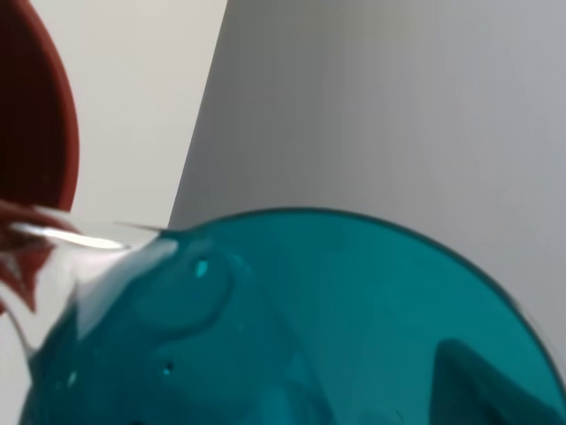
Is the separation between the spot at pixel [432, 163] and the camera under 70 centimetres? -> Yes.
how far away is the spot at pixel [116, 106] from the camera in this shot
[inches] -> 9.8 inches.
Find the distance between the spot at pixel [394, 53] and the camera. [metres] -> 0.371 metres.
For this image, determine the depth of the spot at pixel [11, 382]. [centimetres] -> 21.9 centimetres.
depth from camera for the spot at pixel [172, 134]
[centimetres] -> 27.5 centimetres.
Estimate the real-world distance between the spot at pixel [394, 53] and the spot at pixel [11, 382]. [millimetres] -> 298 millimetres.
